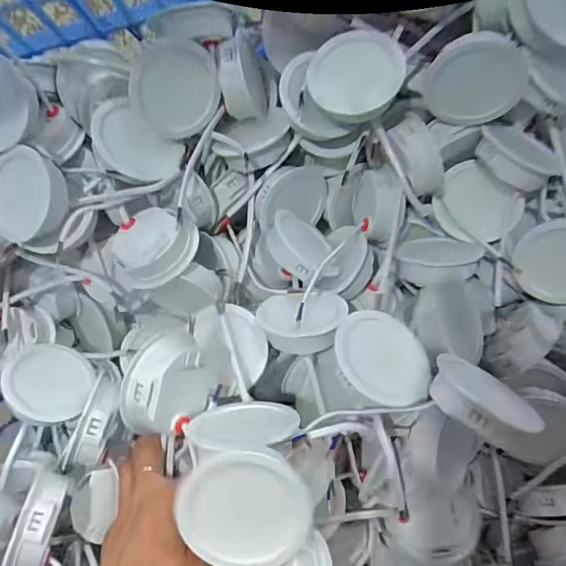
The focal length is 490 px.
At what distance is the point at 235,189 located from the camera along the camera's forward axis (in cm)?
43.1

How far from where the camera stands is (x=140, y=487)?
0.332 m

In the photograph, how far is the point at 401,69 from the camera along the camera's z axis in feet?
1.176

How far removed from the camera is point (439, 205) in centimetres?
42.2

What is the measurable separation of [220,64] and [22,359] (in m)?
0.286

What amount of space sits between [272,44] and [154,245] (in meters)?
0.184

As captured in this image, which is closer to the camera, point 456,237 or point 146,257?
point 146,257

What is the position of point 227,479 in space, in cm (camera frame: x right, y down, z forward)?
(-2.9, 10.4, 26.1)

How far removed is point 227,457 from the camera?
0.260 metres

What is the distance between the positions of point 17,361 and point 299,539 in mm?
272

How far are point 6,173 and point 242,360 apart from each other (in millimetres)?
235

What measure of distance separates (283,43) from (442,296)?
9.12 inches

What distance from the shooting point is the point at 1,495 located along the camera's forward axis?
0.393m

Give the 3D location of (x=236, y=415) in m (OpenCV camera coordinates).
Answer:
(-0.032, 0.091, 0.335)

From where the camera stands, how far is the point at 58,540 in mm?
389

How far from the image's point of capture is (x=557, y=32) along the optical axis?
0.343m

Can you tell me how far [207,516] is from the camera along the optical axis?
0.265 meters

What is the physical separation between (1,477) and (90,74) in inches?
13.14

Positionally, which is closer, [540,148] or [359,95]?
[359,95]

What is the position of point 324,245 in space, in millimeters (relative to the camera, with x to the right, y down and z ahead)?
(38, -34, 447)

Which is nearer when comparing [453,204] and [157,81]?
[157,81]
